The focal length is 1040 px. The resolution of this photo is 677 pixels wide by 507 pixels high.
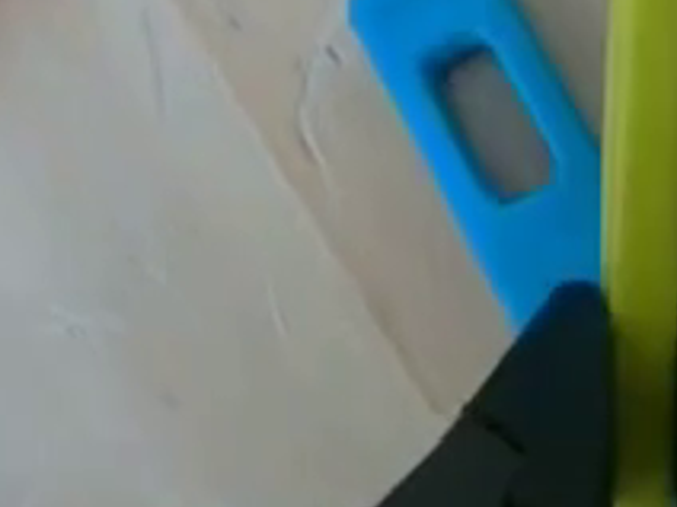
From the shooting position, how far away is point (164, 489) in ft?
0.508

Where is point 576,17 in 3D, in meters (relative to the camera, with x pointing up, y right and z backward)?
(0.031, 0.031, -0.130)

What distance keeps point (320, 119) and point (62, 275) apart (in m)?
0.043

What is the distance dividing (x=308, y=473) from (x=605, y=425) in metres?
0.080

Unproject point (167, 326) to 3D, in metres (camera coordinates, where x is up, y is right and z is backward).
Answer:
(-0.010, -0.022, -0.152)

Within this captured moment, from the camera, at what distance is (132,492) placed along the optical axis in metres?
0.156

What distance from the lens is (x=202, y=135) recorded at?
0.482 feet

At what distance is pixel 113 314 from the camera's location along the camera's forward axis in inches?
6.05

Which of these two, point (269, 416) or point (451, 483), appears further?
point (269, 416)

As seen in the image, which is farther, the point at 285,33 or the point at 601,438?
the point at 285,33

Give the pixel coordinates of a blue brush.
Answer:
(480, 138)

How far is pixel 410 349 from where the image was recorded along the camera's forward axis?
0.142 m

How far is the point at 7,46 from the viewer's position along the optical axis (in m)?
0.153

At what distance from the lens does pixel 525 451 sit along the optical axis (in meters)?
0.070

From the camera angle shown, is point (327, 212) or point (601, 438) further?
point (327, 212)

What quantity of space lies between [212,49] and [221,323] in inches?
1.47

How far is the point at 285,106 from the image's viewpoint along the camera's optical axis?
14.3 centimetres
